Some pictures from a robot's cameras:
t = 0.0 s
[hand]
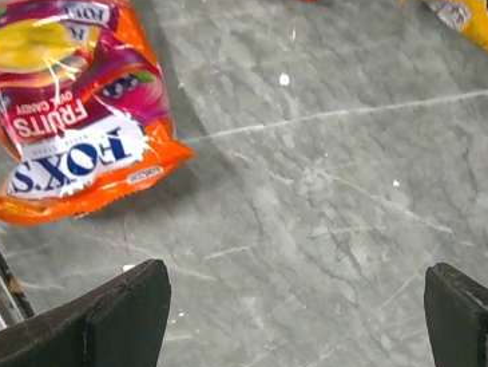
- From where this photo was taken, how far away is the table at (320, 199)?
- 33.5 cm.
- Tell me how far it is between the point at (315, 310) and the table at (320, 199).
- 7.1 cm.
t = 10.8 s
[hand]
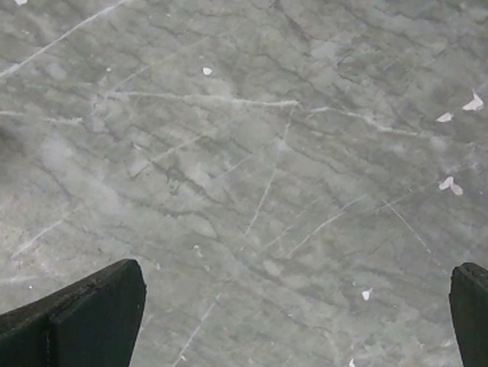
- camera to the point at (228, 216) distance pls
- 26.2 cm.
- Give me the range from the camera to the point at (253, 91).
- 26.1 cm.
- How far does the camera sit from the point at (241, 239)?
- 26.1 cm.
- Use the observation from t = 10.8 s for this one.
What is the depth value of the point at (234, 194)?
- 26.2 cm.
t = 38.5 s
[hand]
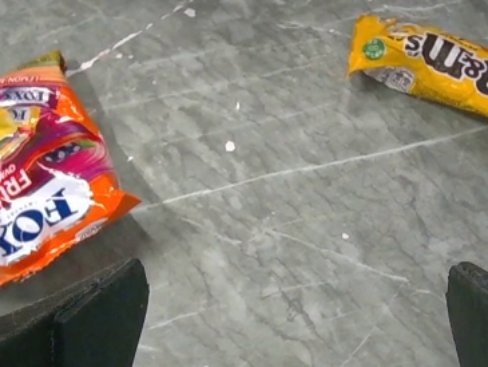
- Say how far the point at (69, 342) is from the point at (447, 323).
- 24.8 cm.
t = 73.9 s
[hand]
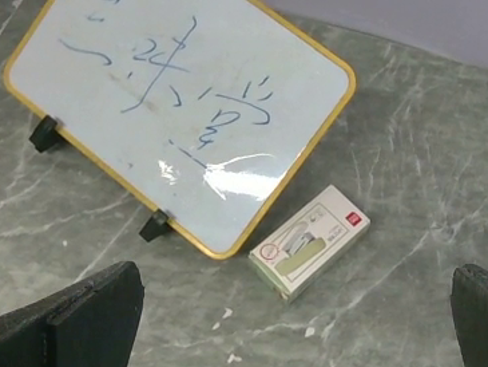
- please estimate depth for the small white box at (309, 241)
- 48.2 cm.
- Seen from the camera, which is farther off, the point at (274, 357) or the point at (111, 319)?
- The point at (274, 357).
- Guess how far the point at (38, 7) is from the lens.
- 65.1 cm.
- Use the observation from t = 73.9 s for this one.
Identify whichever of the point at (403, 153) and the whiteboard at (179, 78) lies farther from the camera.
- The point at (403, 153).
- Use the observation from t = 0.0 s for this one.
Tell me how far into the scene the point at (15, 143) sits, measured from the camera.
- 31.9 cm.
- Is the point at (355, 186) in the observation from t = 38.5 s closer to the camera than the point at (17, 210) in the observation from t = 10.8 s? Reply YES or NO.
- NO.
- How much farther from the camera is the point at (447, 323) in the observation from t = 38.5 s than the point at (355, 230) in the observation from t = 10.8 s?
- 3.9 cm.
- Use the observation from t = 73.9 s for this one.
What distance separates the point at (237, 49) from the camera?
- 48.9 cm.
